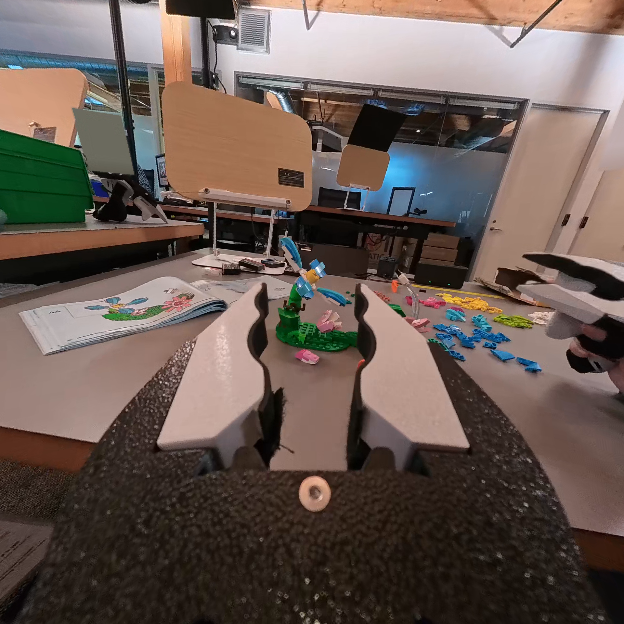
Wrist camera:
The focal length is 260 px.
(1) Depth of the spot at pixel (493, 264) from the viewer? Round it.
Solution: About 403 cm from the camera.
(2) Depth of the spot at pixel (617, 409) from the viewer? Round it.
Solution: About 26 cm from the camera.
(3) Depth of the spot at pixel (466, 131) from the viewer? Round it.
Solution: About 351 cm from the camera.
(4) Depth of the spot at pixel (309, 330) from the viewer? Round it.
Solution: About 32 cm from the camera.
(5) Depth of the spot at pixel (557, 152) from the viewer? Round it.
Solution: About 344 cm from the camera.
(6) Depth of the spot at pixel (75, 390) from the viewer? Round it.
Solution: About 20 cm from the camera.
